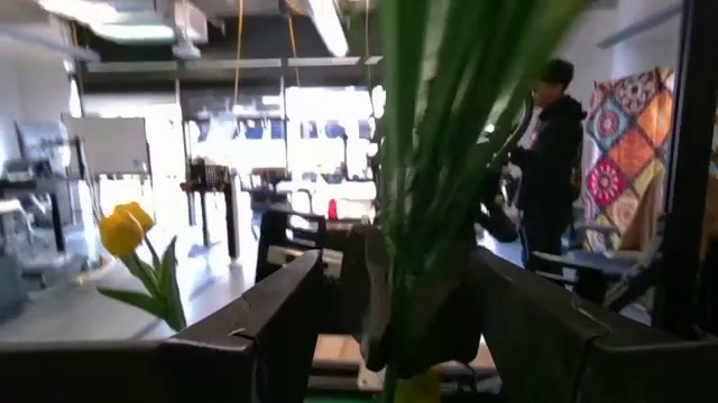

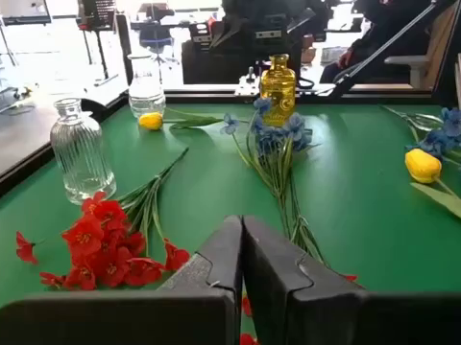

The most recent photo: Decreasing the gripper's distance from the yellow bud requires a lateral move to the right.
